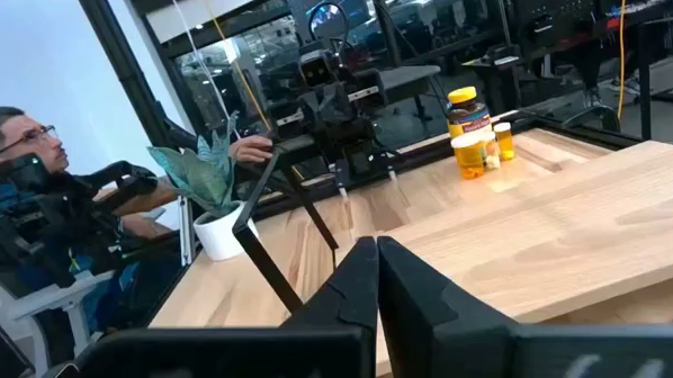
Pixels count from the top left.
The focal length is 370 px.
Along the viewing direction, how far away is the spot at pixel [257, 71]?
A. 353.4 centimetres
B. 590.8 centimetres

A. 353.4 centimetres

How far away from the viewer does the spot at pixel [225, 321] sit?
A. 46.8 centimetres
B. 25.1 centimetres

A. 46.8 centimetres

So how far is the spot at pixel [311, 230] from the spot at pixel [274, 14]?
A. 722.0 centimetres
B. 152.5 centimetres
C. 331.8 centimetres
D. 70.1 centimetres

C. 331.8 centimetres

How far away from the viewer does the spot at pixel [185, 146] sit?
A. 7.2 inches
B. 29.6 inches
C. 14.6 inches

B. 29.6 inches

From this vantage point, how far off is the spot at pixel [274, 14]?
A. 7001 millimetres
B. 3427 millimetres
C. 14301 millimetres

B. 3427 millimetres

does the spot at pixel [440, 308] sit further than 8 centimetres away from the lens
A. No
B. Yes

A. No

